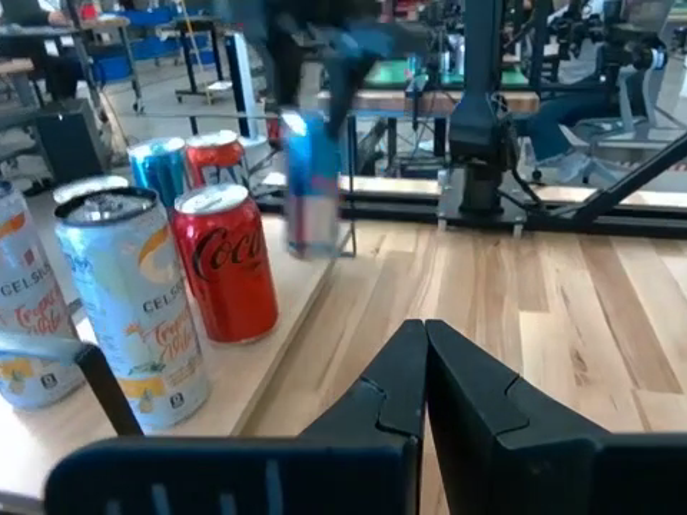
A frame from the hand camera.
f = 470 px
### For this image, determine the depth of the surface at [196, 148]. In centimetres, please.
49.8 cm

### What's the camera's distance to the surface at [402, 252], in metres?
0.618 m

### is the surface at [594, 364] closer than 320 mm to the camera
no

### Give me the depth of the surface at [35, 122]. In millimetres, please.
3362 mm

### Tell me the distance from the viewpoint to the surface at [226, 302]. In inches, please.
14.6 in

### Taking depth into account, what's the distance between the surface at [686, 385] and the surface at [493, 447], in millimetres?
427 mm

